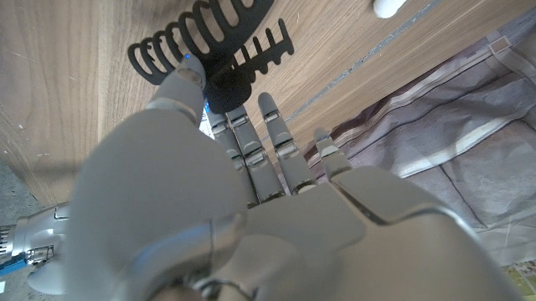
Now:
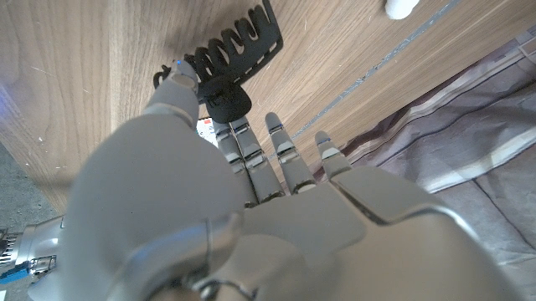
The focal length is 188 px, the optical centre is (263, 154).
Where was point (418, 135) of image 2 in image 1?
[396, 125]
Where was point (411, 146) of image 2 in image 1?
[389, 135]
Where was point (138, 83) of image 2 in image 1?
[128, 70]
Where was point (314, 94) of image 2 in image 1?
[303, 84]
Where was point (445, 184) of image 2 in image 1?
[417, 169]
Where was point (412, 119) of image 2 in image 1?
[392, 109]
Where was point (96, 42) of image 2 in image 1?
[85, 29]
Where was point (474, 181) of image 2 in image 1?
[440, 166]
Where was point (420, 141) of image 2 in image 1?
[398, 130]
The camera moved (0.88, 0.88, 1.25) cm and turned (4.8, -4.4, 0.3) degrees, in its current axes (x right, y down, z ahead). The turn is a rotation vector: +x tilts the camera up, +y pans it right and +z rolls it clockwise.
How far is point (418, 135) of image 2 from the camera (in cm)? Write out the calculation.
Match in image 1: (396, 125)
Lens distortion: small
Without the rotation = (396, 125) rotated by (-4.8, 4.4, -0.3) degrees = (417, 139)
Parallax in y = 139 - 135 = 4 px, too small to triangulate
Depth by eye ≈ 48.3 cm
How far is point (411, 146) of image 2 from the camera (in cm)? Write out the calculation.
Match in image 1: (389, 135)
Lens distortion: small
Without the rotation = (389, 135) rotated by (-4.8, 4.4, -0.3) degrees = (410, 149)
Parallax in y = 149 - 146 = 3 px, too small to triangulate
Depth by eye ≈ 48.9 cm
